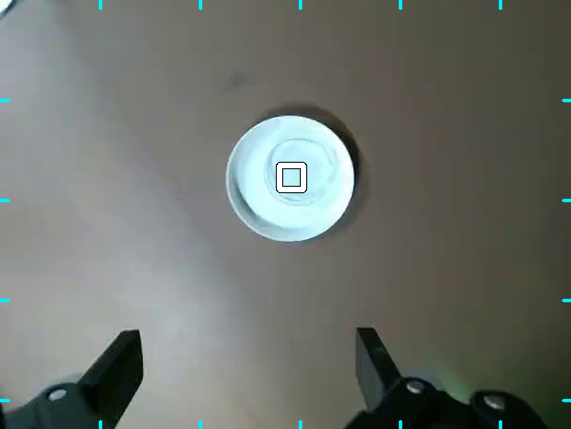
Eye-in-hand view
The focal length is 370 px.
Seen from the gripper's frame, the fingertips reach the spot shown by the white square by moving 4 cm right, 5 cm up and 39 cm forward.
